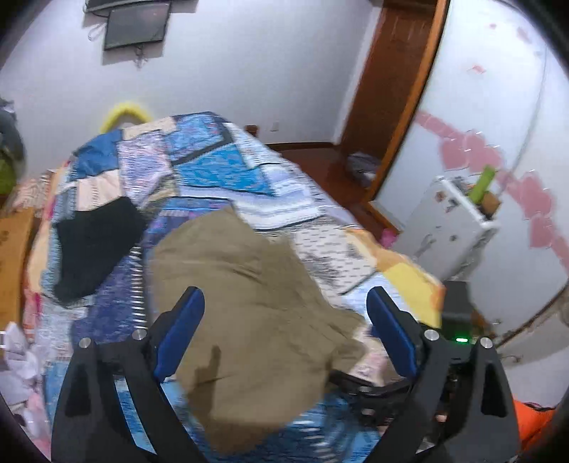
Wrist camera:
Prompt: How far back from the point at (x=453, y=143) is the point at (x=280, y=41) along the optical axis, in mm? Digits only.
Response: 324

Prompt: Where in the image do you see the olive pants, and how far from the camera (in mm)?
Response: (x=249, y=313), 232 mm

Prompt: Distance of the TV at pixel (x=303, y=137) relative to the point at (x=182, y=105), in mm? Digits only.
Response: not in view

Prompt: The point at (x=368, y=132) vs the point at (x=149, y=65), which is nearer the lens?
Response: point at (x=149, y=65)

